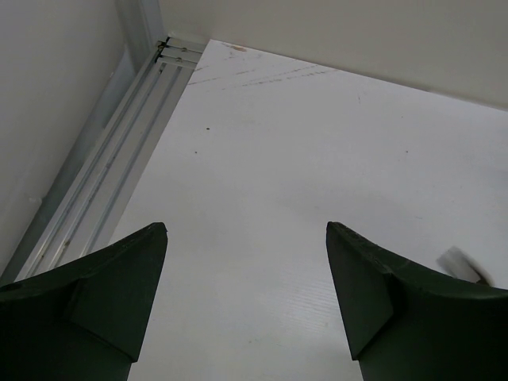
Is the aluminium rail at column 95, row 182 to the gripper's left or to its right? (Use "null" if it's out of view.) left
